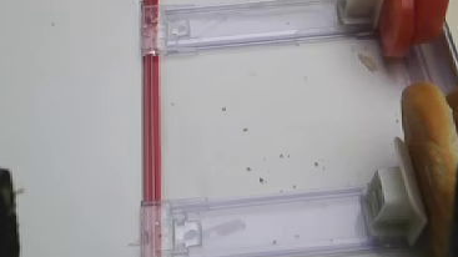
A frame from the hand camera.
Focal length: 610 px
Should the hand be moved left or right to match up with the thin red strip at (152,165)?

left

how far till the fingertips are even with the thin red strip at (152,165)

about 0.208 m

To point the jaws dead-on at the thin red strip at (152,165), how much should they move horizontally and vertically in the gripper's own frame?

left 0.044 m, down 0.112 m

